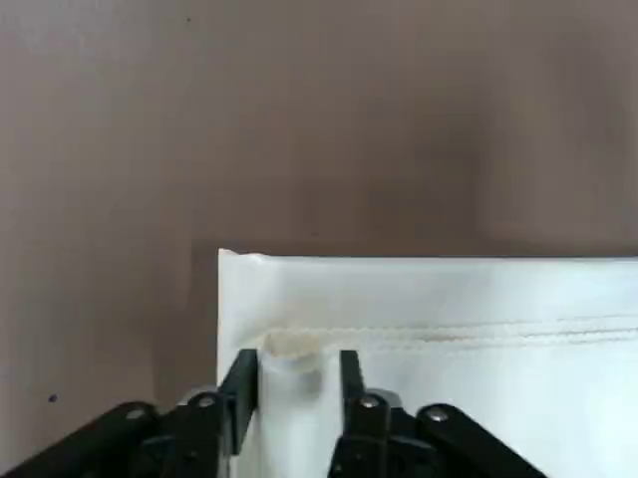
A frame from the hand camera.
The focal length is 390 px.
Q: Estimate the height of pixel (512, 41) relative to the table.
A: 0 millimeters
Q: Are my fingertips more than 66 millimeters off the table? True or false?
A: false
